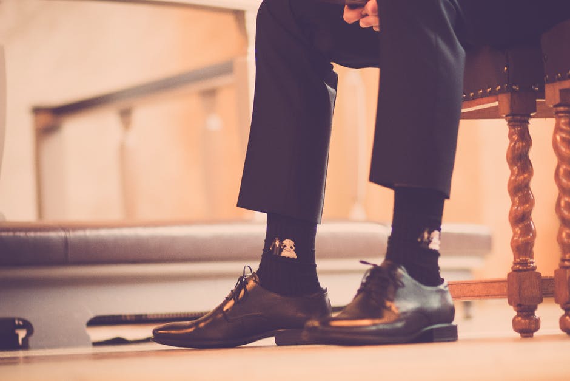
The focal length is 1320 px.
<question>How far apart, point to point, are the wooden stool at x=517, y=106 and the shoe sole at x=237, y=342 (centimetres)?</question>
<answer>Approximately 62 cm.</answer>
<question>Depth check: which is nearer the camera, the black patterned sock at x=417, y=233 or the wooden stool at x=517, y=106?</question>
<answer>The black patterned sock.</answer>
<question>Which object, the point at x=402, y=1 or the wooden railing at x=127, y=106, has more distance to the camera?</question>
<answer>The wooden railing at x=127, y=106.</answer>
